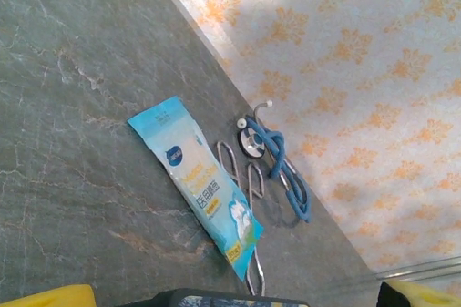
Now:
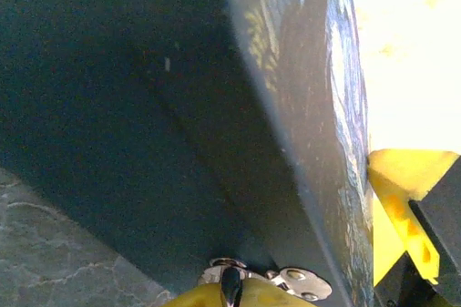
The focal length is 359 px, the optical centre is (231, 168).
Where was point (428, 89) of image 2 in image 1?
[403, 183]
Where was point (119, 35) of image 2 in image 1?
moved
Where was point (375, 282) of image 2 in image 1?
out of view
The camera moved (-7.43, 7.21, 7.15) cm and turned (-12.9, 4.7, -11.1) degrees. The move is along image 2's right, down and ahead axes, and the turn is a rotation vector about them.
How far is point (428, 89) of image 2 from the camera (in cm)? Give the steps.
Same point in image 1: (403, 183)
Lens distortion: small
Without the rotation = (403, 183) rotated by (12.9, -4.7, 11.1) degrees = (371, 132)
Shift in x = 371 - 428 = -57 px
Pixels from centre = 371 - 231 = 140 px
Depth = (focal length × move right - pixels from centre × move ahead) / shift = (359 × (-7.43) - 140 × 7.15) / (-57) = (-2667.37 - 1001) / (-57) = -3668.37 / (-57) = 64.4 cm
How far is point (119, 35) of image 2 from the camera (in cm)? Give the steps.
Same point in image 1: it moved, so can't triangulate
Depth ≈ 4.7 cm
